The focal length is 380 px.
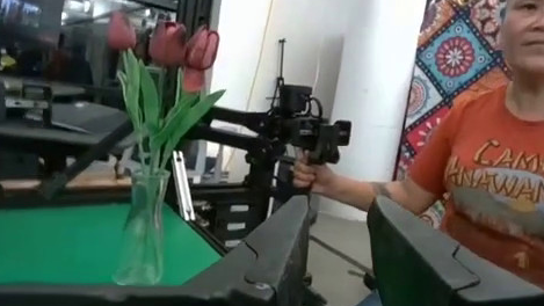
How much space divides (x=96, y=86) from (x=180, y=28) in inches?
133.09

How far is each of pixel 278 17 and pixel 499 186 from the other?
324.6 centimetres

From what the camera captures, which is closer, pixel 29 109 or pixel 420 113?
pixel 29 109

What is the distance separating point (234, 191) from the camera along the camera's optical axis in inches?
35.21

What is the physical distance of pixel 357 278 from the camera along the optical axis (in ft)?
7.811

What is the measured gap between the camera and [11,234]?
0.573 metres

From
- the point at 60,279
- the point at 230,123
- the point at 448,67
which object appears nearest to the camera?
the point at 60,279

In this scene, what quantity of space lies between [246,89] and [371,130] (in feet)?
4.134

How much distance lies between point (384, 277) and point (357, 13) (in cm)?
368.7

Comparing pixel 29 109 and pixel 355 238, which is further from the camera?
pixel 355 238

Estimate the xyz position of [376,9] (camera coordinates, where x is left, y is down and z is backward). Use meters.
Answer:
(-0.938, -1.287, -3.273)

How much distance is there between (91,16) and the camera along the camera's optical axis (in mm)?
3314

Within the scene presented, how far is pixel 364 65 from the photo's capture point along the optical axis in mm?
3380

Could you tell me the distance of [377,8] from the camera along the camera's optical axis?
10.734 ft

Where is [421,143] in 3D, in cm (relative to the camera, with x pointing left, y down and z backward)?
(-83.6, -5.5, -203.2)

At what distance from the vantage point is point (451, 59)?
1.910 metres

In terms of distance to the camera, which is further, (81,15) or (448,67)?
(81,15)

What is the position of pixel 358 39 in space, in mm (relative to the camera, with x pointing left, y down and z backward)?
(-814, -1055, -3425)

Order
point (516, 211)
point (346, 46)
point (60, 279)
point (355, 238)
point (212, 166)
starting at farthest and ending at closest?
point (346, 46) → point (355, 238) → point (212, 166) → point (516, 211) → point (60, 279)

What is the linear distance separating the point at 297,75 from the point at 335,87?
15.88 inches

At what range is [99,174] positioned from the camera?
863 millimetres

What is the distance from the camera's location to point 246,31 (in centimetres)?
356.8
